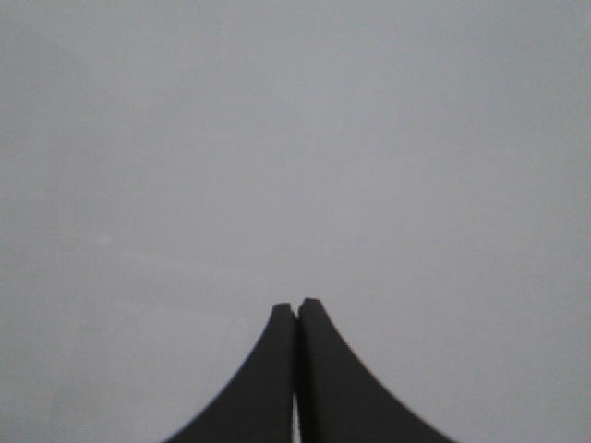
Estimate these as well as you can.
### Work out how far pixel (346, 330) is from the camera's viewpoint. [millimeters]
280 mm from the camera.

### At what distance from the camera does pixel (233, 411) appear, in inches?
The camera is 2.7 in from pixel (233, 411).

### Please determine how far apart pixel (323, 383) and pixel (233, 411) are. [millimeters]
Straight line: 16 mm.

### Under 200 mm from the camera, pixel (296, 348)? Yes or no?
Yes.

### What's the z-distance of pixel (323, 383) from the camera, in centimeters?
That's 7.7 cm.

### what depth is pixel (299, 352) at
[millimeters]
93 mm.

